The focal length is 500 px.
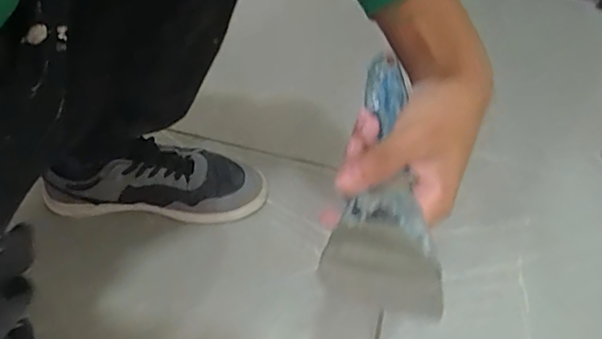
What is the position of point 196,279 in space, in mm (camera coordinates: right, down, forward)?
(-129, 136, 623)

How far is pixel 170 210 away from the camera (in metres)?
0.652

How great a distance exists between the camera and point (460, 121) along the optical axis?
33.5 cm

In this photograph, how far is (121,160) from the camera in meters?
0.592

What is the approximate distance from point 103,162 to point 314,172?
0.285 m

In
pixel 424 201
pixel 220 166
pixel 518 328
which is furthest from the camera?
pixel 220 166

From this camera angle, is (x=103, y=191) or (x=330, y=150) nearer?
(x=103, y=191)

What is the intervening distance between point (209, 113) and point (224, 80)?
0.180 ft

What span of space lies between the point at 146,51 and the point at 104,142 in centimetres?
14.2

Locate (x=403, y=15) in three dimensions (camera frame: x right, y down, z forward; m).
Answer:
(0.078, -0.117, 0.385)

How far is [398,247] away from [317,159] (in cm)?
42.9

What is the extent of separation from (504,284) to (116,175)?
1.592ft

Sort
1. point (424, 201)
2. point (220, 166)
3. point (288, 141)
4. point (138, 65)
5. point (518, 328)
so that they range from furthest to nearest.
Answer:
point (288, 141) → point (220, 166) → point (518, 328) → point (138, 65) → point (424, 201)

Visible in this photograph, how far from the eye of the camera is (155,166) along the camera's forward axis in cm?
60.6

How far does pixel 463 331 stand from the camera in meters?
0.578

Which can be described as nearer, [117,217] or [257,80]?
[117,217]

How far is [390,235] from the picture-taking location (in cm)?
31.2

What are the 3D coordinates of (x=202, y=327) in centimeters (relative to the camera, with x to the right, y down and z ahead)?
(-11.7, 18.7, 59.4)

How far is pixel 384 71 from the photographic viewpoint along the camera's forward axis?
37.8cm

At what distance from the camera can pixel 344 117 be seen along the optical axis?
704 mm

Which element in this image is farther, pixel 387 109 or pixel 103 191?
pixel 103 191

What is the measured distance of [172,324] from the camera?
59.2 centimetres

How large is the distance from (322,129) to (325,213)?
12.4cm
